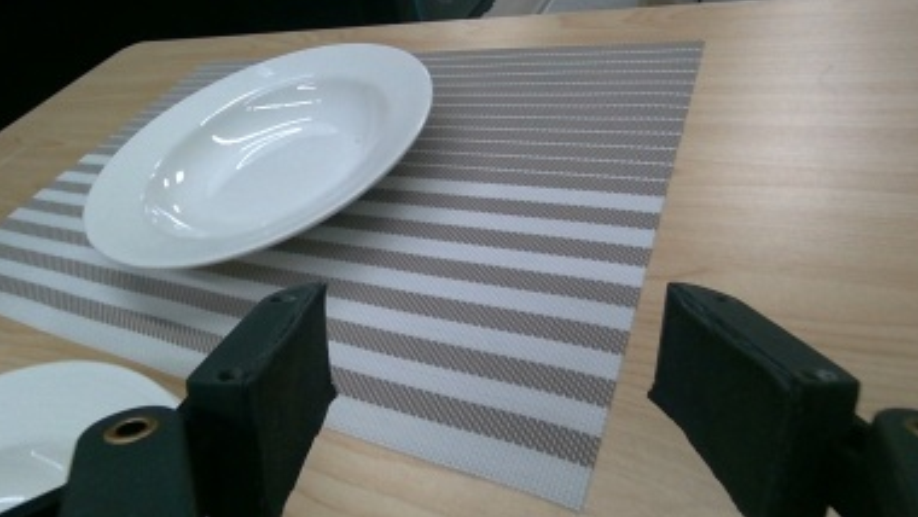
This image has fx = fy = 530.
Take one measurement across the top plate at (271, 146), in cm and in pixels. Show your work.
Physical size ~ 20.4 cm
Opposite edges: (87, 233), (429, 80)
Size in pixels = sqrt((429 - 87)**2 + (233 - 80)**2) = 375 px
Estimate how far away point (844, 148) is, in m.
0.236
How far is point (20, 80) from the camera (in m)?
0.997
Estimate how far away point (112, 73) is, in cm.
56.2
